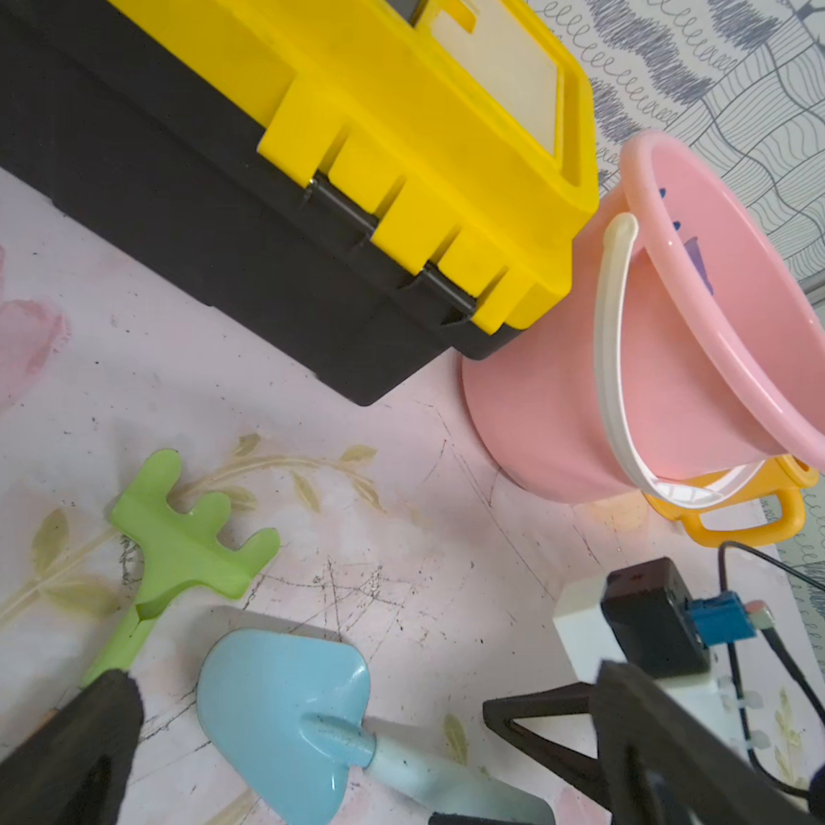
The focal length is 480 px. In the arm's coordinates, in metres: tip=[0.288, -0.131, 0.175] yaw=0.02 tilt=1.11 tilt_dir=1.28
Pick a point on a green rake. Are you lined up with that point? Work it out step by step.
Green rake: at (181, 535)
Where the gripper would land if lowered vertically: (179, 717)
Gap right in the picture ≈ -0.016 m
Gap up in the picture ≈ 0.069 m
Picture right, in the arm's axes = (cos(yaw), sin(yaw)) = (cos(0.02), sin(0.02)) = (1.000, 0.020)
Picture up, in the arm's axes = (-sin(yaw), cos(yaw)) = (-0.020, 1.000)
Move = gap right × picture right + gap up × picture up = -0.016 × (1.000, 0.020) + 0.069 × (-0.020, 1.000) = (-0.017, 0.069) m
New position = tip + move = (0.288, -0.131) + (-0.017, 0.069) = (0.271, -0.062) m
Distance to move = √((-0.017)² + 0.069²) = 0.071 m
Lined up (within 0.02 m)? 0.071 ≥ 0.02, so no
